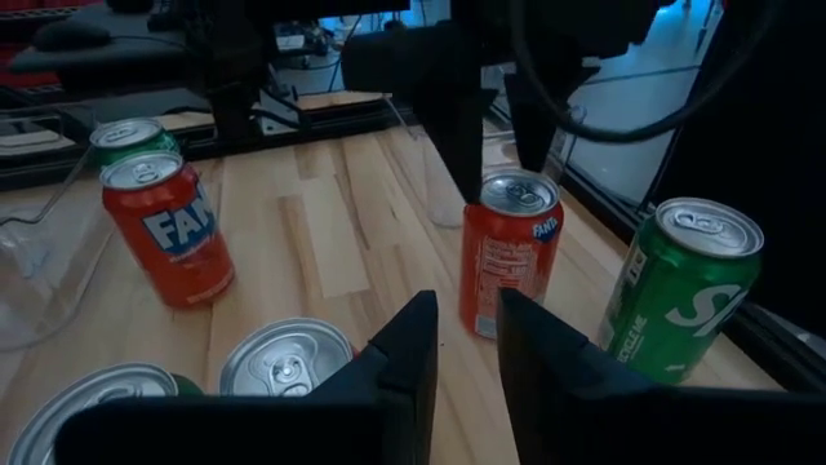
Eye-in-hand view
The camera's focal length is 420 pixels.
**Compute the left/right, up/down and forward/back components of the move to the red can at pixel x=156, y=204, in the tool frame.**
192 mm to the left, 27 mm down, 183 mm forward.

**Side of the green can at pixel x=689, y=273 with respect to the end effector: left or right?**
Right.

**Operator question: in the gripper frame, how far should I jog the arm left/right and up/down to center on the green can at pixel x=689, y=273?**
138 mm to the right, 43 mm down.

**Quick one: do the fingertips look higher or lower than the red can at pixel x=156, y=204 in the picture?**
Lower.

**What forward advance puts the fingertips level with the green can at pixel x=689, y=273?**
108 mm.

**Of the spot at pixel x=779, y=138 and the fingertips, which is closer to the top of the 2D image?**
The spot at pixel x=779, y=138.

